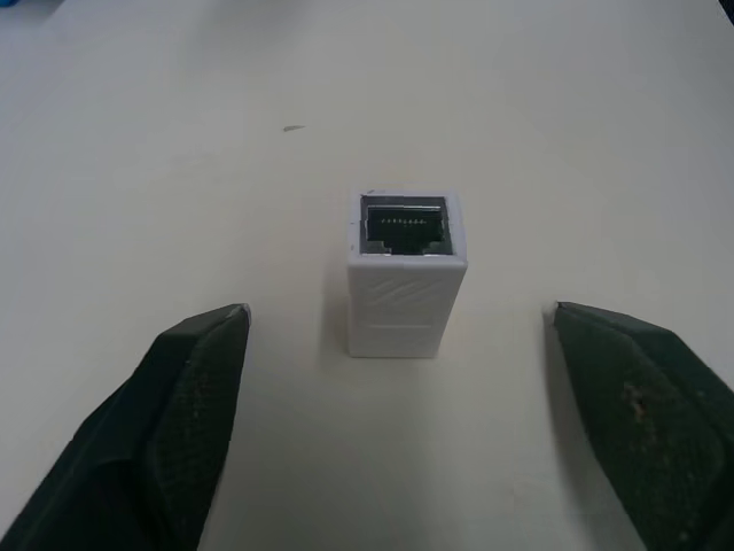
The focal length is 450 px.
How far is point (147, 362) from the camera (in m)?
0.07
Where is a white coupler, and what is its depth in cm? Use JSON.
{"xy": [406, 274], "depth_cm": 7.9}
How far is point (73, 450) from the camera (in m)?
0.06
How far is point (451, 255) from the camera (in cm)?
7.7
